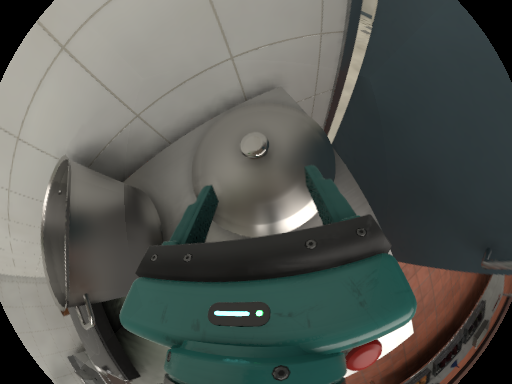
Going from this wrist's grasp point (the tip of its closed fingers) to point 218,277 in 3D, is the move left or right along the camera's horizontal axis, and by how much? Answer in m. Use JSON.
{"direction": "left", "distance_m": 0.016}

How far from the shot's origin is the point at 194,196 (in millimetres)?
280

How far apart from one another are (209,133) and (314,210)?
22.4cm

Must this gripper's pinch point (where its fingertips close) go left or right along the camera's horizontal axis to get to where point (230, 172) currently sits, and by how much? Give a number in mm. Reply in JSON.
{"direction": "left", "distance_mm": 40}

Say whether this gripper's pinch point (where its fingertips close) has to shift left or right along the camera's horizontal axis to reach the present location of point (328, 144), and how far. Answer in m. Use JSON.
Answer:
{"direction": "right", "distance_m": 0.114}

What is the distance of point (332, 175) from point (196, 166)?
8.76 inches

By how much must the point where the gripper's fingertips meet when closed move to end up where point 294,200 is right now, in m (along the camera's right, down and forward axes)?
(0.050, 0.018, 0.073)

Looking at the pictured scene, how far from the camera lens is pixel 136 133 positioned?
0.870 feet

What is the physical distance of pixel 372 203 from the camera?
0.61 m

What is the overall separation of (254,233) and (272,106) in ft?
0.73

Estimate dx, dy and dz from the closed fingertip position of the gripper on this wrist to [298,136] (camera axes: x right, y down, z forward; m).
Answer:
(0.063, -0.079, 0.090)

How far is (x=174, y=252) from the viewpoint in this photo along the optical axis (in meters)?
0.07

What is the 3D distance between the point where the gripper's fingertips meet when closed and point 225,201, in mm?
103

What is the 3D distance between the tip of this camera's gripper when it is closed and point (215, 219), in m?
0.13

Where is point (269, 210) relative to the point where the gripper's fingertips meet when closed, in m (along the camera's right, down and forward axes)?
(0.016, 0.032, 0.075)

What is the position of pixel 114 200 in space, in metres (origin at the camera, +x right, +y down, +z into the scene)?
(-0.206, 0.012, 0.183)

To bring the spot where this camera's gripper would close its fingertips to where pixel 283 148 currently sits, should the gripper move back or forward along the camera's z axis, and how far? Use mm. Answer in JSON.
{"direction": "forward", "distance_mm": 84}

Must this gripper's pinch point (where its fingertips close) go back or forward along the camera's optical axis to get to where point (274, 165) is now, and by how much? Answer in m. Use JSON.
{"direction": "forward", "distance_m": 0.080}

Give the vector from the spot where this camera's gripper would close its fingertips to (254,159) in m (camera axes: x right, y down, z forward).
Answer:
(-0.005, -0.037, 0.069)

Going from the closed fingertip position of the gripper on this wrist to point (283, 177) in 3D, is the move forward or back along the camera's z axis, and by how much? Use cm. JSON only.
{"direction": "forward", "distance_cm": 7.6}
